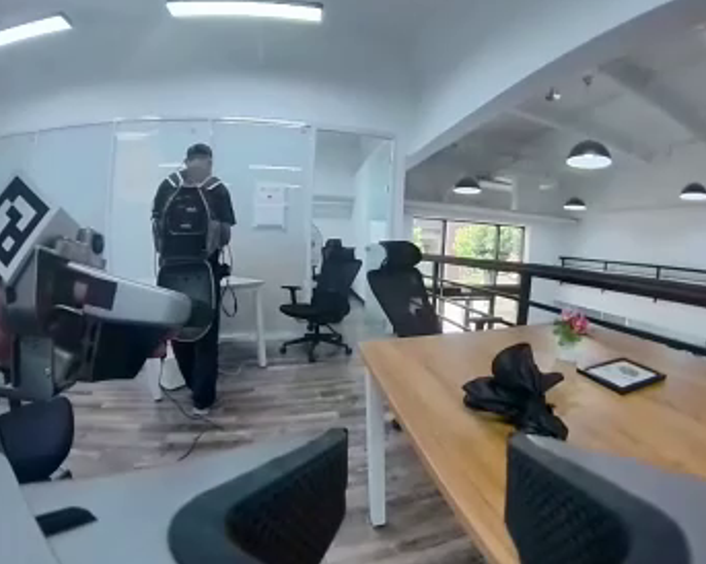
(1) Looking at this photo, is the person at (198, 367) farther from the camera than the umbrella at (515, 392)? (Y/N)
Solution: Y
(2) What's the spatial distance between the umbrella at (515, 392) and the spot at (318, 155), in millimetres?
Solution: ~3599 millimetres
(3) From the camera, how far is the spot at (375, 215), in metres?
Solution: ~3.726 metres
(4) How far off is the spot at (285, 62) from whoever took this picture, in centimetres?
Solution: ~309.9 centimetres
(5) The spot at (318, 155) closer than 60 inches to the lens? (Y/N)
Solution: N
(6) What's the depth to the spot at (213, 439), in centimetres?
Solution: ~164.7 centimetres
